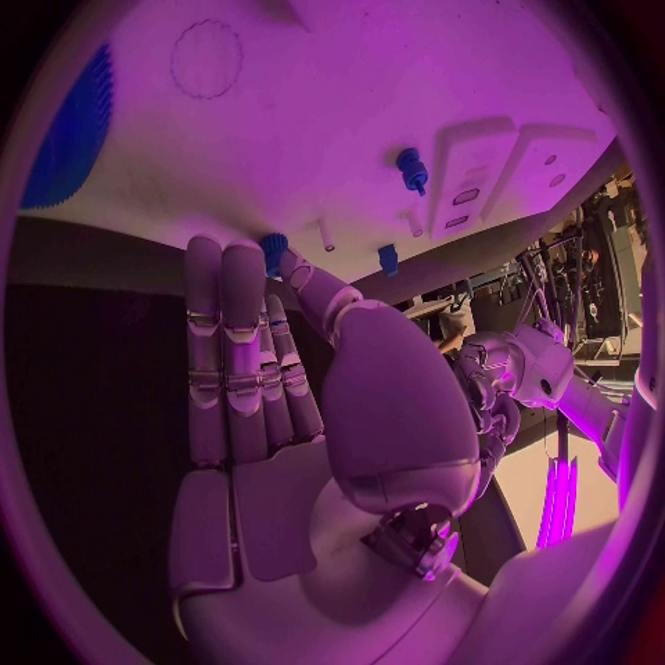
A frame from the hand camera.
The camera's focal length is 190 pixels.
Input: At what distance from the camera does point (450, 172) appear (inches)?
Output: 3.3
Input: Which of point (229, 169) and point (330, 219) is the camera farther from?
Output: point (330, 219)
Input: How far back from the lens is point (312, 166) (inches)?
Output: 3.1
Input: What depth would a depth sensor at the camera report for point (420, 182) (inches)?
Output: 3.2
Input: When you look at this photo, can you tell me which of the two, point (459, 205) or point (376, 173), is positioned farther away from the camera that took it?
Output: point (459, 205)
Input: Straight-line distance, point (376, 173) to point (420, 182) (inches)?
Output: 1.0
